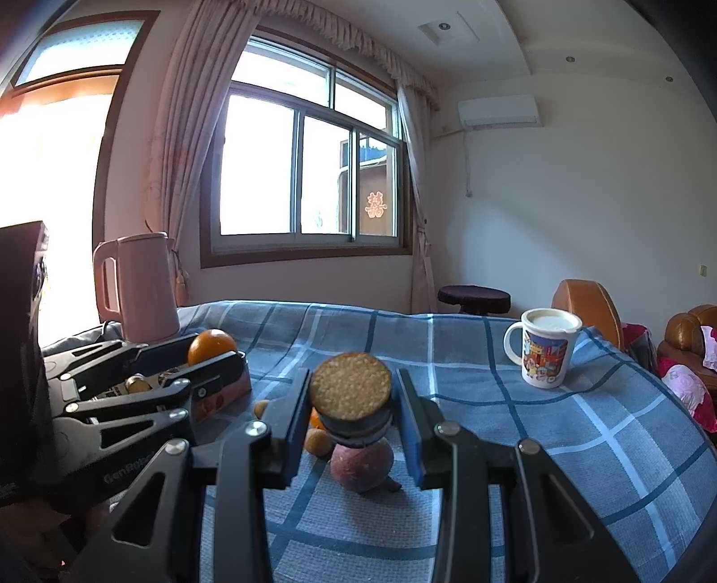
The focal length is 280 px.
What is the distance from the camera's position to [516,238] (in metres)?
2.07

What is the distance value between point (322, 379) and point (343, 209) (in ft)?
6.58

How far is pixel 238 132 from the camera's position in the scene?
1.23 m

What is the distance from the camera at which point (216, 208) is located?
3.890 ft

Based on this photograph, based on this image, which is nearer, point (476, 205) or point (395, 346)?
point (395, 346)

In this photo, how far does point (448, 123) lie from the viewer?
220.6 cm

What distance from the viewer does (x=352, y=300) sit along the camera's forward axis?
2022mm

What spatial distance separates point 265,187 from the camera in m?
1.46

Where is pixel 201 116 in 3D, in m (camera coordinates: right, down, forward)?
(-0.669, -0.860, 0.880)

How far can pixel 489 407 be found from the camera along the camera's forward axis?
29.0 cm

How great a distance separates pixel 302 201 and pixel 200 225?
0.71m

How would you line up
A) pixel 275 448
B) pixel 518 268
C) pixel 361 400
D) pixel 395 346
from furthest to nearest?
pixel 518 268, pixel 395 346, pixel 361 400, pixel 275 448

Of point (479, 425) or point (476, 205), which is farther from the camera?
point (476, 205)

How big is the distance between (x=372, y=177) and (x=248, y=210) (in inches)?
48.29

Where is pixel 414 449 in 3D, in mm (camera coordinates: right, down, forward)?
(19, 41, 70)

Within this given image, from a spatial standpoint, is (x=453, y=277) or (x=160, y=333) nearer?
(x=160, y=333)

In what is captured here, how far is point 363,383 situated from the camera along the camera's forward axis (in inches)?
4.14

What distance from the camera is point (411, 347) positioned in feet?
1.45

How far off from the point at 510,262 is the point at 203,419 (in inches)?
100.55

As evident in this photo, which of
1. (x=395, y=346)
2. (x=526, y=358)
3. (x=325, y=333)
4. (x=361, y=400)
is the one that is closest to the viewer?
(x=361, y=400)

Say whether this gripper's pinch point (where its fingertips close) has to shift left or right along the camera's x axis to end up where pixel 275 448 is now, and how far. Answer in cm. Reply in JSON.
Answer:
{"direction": "left", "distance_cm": 2.3}

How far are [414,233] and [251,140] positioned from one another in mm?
1688

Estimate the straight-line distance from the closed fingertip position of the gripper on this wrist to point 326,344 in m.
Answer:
0.34

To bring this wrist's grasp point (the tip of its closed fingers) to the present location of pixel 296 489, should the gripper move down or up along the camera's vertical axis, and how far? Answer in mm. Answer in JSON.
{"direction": "down", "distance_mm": 111}

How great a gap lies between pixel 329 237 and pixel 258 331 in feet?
4.74

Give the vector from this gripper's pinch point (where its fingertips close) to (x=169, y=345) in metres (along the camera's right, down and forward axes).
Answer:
(-0.121, -0.011, 0.023)

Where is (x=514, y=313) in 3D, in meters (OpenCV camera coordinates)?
(1.518, 0.061, 2.206)
